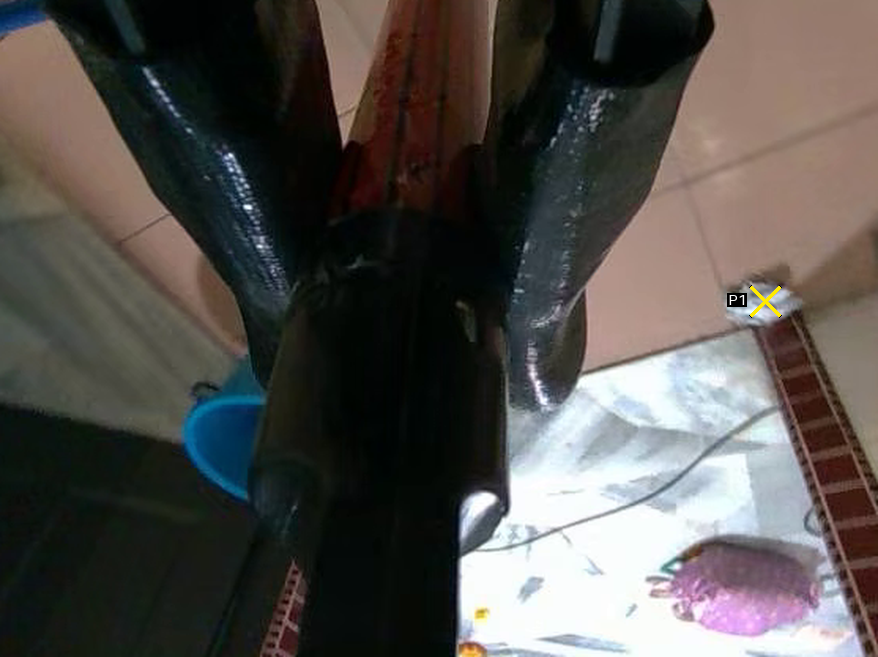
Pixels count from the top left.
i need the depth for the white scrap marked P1 approximately 96.6 centimetres
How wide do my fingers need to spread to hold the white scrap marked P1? approximately 7.0 centimetres
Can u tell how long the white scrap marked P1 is approximately 11.2 centimetres
